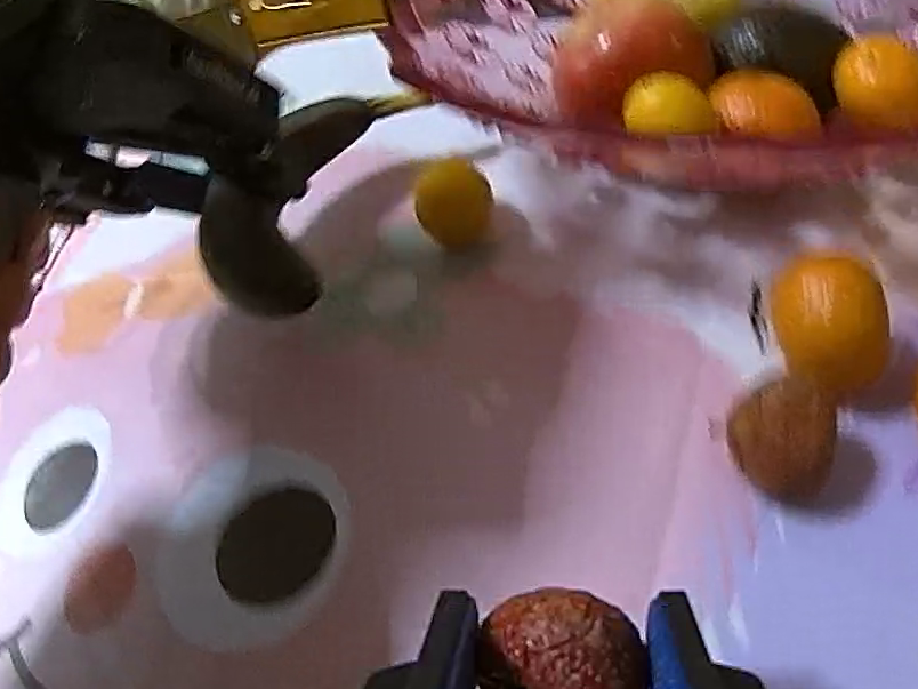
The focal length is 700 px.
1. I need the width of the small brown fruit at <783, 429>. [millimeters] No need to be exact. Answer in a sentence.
It's about 29mm across.
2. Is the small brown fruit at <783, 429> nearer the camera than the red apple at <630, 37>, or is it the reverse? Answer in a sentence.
It looks like the small brown fruit is nearer.
